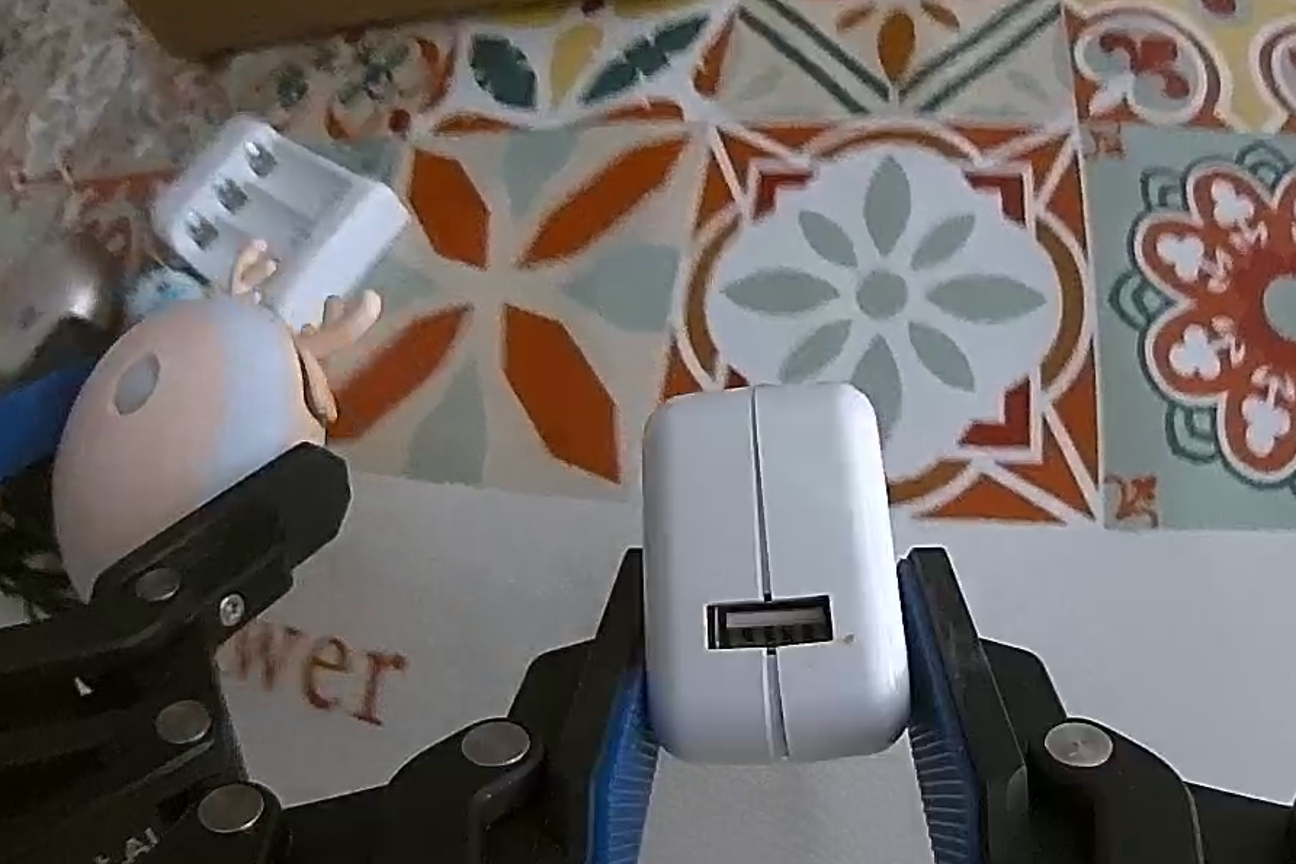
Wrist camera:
Drag the patterned tile cloth at (1280,278) horizontally toward the nearest side edge of the frame. Which of its sides is at the front, left or right? right
Which direction of camera yaw, left or right, would bring the patterned tile cloth at (1280,278) closer to the middle of the image? right
